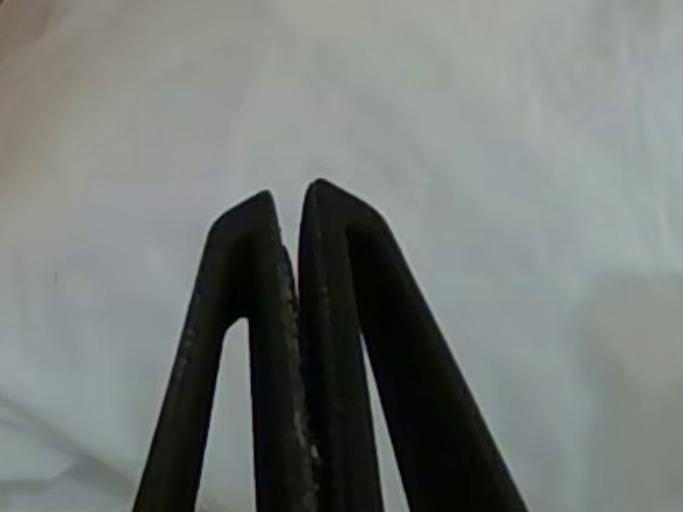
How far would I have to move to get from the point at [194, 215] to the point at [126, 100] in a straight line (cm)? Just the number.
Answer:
6.3
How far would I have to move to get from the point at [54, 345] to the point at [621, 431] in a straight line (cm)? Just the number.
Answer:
21.7
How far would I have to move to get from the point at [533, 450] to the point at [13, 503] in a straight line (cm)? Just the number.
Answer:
23.0
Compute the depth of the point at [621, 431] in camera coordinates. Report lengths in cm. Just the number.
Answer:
40.4
